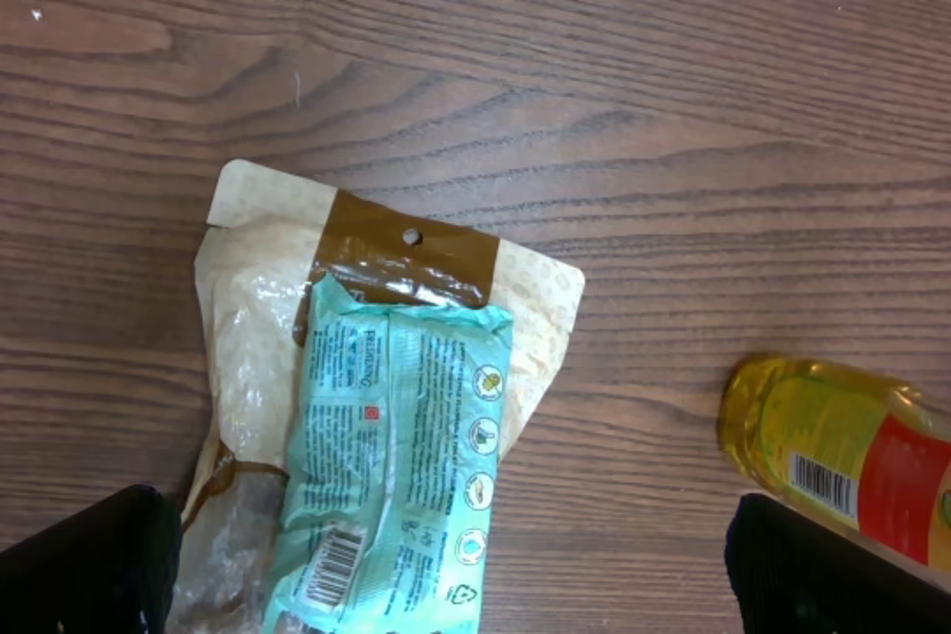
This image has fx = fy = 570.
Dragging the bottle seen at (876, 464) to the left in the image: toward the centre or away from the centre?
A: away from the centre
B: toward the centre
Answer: B
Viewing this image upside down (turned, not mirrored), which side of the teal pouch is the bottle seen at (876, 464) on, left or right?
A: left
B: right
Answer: A
